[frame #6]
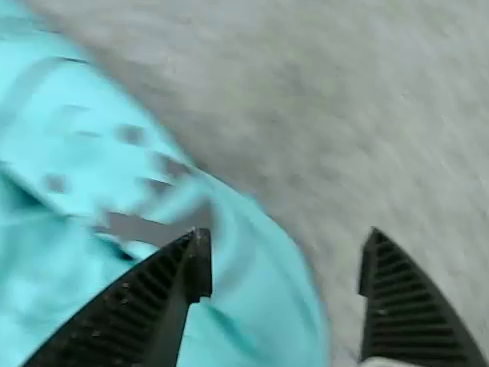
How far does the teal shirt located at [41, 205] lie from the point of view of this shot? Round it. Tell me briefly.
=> Around 24 centimetres.
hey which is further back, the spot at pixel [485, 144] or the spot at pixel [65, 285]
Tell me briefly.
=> Looks like the spot at pixel [485, 144].
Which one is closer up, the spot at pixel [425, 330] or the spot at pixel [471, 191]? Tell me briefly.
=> It looks like the spot at pixel [425, 330] is nearer.
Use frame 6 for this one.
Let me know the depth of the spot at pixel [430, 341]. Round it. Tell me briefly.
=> Roughly 9 centimetres from the viewpoint.
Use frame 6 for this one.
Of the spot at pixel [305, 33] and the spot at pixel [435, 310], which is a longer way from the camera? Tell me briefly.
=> I'd go with the spot at pixel [305, 33].
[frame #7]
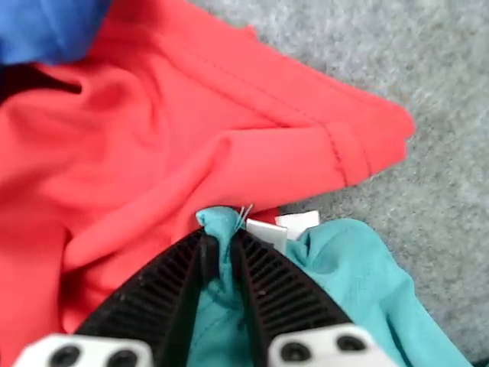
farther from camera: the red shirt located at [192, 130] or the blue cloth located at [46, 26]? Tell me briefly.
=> That's the red shirt.
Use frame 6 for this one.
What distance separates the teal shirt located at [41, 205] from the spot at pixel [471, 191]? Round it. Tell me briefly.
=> About 27 centimetres, straight-line.
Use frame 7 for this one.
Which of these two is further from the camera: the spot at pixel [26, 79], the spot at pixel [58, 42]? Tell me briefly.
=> the spot at pixel [26, 79]
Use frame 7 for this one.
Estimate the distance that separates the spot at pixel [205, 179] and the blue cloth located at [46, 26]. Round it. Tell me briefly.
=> It's about 6 centimetres.
